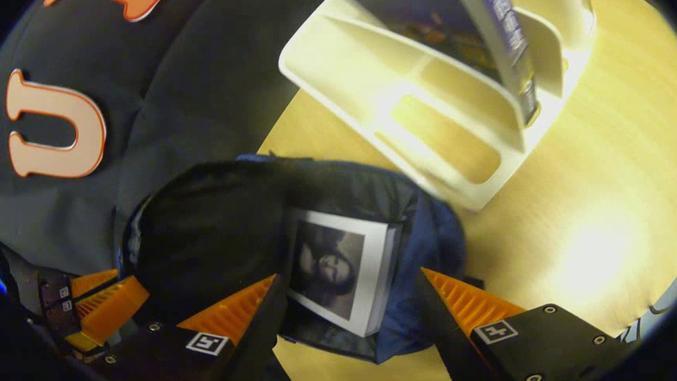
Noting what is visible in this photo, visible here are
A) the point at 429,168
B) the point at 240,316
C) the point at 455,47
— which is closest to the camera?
the point at 240,316

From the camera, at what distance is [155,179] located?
0.45 meters

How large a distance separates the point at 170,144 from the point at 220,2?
33.8 cm

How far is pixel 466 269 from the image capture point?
0.811 feet

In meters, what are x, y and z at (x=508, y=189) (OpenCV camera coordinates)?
(0.188, 0.003, 0.233)

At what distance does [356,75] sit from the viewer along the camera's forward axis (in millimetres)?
294

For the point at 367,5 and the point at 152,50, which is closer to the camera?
the point at 367,5

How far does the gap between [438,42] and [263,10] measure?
32.7 centimetres

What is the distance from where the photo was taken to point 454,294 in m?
0.11

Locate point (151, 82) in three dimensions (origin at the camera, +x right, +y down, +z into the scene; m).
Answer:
(-0.340, -0.214, 0.322)

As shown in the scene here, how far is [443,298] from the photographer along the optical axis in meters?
0.11

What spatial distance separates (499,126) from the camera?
24.8 cm

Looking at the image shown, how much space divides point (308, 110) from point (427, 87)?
0.25m

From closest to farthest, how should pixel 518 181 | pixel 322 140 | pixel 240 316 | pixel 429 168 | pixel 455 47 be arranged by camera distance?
pixel 240 316 → pixel 455 47 → pixel 518 181 → pixel 429 168 → pixel 322 140

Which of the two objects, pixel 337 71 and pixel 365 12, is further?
pixel 337 71

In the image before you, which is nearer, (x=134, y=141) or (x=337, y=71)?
(x=337, y=71)

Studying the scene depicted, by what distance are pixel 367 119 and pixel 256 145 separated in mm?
334

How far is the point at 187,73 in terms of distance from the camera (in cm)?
34.6

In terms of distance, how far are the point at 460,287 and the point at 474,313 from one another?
0.03 m

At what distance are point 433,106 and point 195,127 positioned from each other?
464mm

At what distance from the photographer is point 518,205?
0.727 feet

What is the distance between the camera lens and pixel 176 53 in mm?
299

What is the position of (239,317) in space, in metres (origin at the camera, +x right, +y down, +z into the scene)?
(-0.045, 0.067, 0.096)
